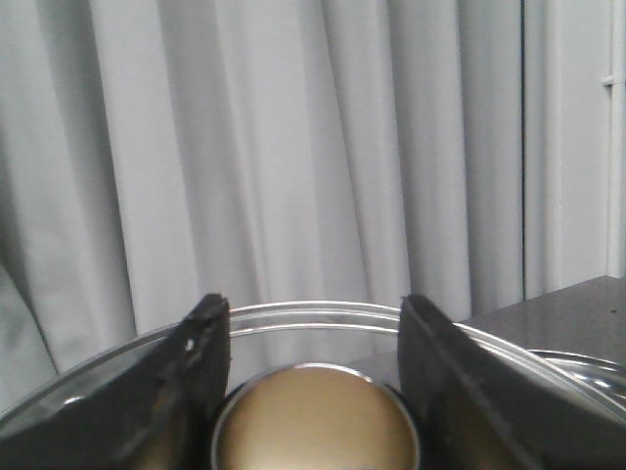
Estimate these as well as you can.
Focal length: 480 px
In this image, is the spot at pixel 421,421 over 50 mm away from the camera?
Yes

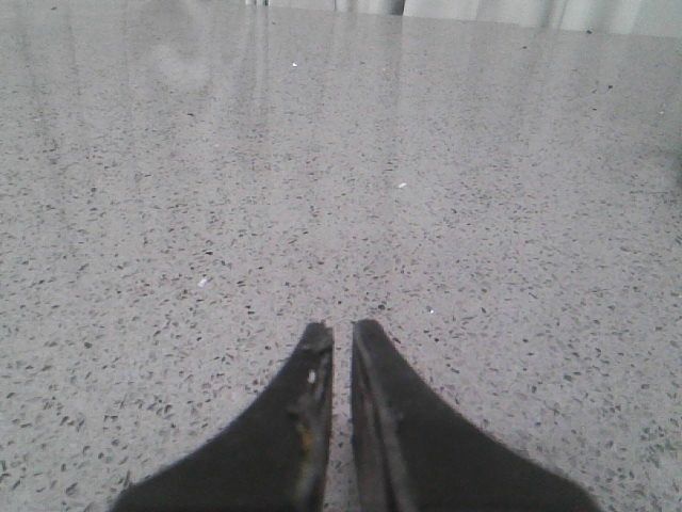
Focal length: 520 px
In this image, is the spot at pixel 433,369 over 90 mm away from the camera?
Yes

